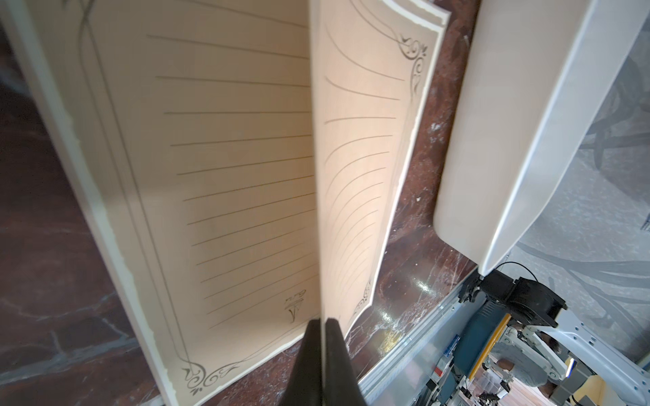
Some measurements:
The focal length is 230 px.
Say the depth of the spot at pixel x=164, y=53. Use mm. I'd say 82 mm.
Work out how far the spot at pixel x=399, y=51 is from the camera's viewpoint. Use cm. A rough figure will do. 15 cm, roughly.
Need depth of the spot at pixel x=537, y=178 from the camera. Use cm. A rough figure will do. Its depth is about 35 cm.
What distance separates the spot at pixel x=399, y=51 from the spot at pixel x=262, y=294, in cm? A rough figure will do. Around 18 cm.
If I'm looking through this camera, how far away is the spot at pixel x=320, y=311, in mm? Somewhere near 213 mm.
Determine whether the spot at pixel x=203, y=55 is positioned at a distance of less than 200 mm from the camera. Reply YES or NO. YES.
